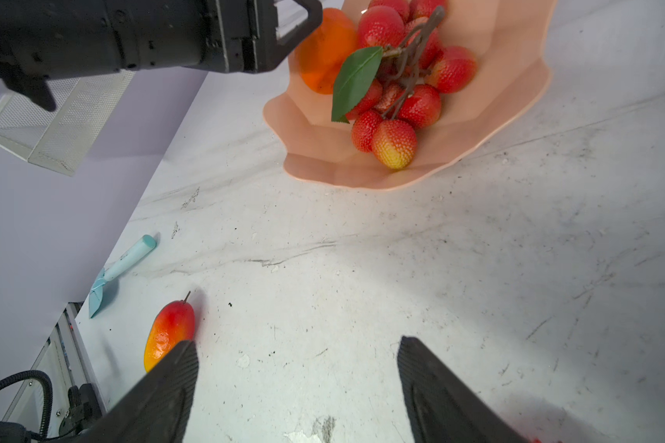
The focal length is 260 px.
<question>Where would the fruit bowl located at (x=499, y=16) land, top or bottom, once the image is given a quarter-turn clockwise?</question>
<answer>bottom</answer>
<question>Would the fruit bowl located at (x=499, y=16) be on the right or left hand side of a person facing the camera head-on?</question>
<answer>left</answer>
